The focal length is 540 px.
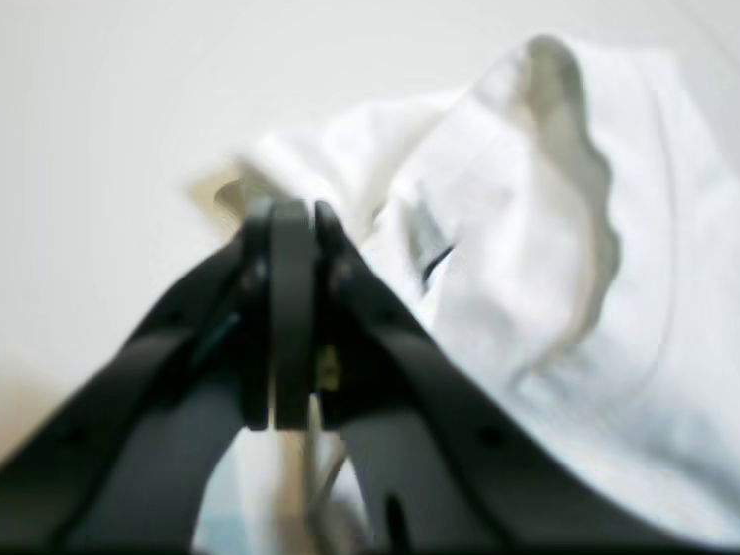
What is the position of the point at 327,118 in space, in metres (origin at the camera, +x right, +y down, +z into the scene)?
(-0.019, -0.067, 0.227)

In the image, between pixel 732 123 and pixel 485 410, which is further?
pixel 732 123

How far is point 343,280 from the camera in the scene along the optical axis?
0.10m

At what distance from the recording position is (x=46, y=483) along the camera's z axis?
53mm

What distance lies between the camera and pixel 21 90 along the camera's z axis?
0.652 ft

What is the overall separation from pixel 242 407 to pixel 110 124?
156 mm

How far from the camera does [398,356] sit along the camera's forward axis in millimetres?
79

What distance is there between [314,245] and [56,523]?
68 mm

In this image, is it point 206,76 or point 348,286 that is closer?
point 348,286

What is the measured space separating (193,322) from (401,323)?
33mm

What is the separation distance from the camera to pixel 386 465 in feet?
0.27

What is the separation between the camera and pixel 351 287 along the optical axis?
3.70 inches

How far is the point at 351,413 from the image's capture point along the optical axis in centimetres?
9.6

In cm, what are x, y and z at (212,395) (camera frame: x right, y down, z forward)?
(-2.6, 1.9, 8.7)

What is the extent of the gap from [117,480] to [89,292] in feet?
0.50

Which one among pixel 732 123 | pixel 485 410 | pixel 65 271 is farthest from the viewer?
pixel 732 123

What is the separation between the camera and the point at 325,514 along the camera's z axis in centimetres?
19.1
